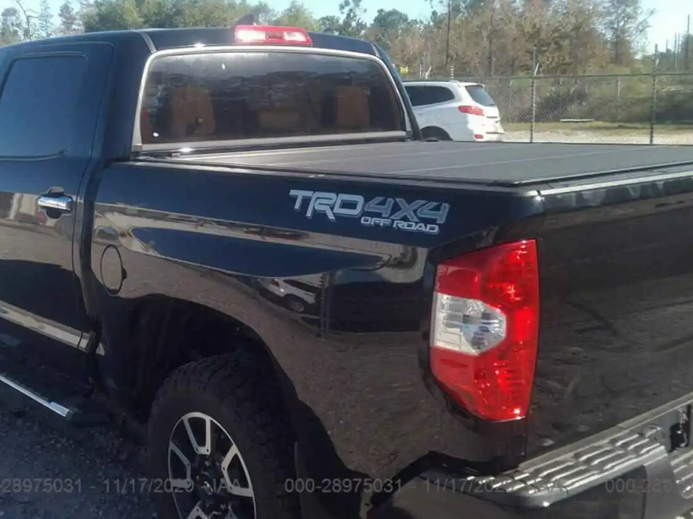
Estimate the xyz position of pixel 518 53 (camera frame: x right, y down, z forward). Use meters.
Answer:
(8.48, -10.28, 43.72)

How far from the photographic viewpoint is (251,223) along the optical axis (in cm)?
265

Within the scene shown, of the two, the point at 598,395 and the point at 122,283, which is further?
the point at 122,283

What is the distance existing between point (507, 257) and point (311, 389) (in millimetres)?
719

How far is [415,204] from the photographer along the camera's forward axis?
2.24m

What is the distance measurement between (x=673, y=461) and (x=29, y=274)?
2.69 meters

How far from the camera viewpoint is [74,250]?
3.42m

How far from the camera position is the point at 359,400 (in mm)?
2356

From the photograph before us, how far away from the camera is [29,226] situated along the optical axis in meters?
3.67

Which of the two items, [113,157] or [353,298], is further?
[113,157]

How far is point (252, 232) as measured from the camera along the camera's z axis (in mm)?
2637

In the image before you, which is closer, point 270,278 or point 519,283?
point 519,283

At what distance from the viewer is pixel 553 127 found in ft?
97.0

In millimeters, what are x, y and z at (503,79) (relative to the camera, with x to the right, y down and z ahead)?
(4408, -5092, 24807)

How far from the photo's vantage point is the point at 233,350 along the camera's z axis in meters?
3.12

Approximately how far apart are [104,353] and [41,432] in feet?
4.47

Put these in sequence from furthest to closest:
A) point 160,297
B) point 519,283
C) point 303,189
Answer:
1. point 160,297
2. point 303,189
3. point 519,283

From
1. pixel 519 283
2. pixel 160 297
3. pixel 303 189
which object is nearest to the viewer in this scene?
pixel 519 283

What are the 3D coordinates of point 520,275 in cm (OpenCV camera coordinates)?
(42, 4, 213)

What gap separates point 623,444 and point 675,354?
36cm

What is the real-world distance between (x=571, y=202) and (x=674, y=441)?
3.06 feet

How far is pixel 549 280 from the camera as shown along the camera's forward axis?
7.18 feet

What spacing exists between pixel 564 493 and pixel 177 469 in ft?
4.83
